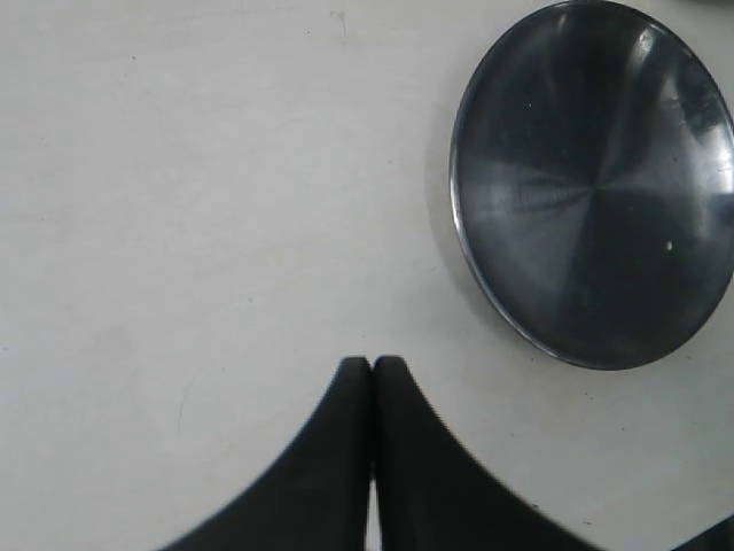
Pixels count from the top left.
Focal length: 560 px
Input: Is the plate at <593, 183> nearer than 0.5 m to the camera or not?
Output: yes
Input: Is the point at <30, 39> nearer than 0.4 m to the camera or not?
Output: yes
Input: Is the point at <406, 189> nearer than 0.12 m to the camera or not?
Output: no
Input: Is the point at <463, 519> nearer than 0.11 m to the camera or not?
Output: yes
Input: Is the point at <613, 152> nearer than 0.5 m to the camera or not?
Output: yes
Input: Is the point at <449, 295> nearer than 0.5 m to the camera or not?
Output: yes
